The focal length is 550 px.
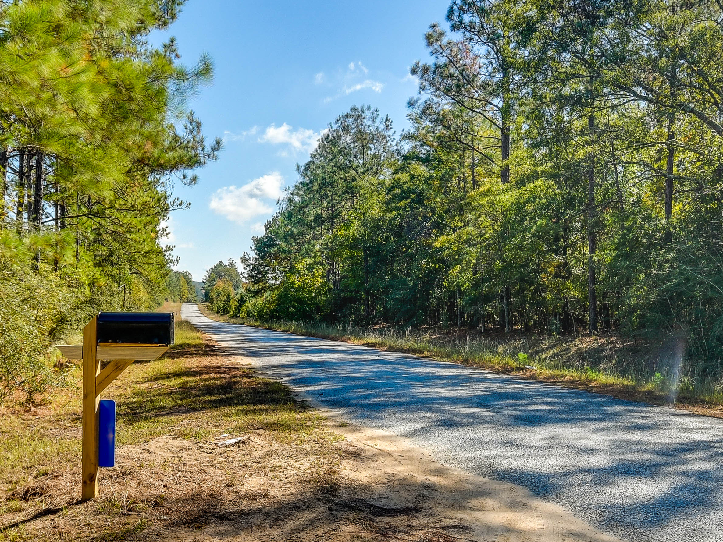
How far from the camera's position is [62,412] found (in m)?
7.60

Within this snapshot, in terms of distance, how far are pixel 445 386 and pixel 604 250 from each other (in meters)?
10.9

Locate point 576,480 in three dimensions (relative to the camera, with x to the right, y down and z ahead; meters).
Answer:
(1.78, 1.74, 4.32)

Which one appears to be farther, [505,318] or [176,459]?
[505,318]

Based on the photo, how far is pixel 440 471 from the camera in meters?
4.70

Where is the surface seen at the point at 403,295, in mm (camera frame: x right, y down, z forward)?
(2388, 1413, 29993)

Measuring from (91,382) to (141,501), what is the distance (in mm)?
914

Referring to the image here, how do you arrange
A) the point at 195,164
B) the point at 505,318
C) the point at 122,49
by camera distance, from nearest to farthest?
the point at 122,49, the point at 195,164, the point at 505,318

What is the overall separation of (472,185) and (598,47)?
572 inches

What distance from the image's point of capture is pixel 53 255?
8.71 metres

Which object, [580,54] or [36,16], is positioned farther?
[580,54]

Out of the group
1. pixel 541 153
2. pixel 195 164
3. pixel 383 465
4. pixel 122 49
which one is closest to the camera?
pixel 383 465

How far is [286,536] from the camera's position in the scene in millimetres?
3265

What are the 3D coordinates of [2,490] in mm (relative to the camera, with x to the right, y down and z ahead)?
(-2751, 1695, 4207)

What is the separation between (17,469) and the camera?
4726mm

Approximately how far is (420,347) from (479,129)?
41.6ft

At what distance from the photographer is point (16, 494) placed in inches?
161

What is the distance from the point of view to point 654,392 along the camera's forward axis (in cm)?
925

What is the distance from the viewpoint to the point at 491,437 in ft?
19.3

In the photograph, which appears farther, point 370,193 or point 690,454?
point 370,193

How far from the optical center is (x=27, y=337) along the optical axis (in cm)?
791

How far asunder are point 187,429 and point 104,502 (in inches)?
95.0

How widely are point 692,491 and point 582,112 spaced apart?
453 inches
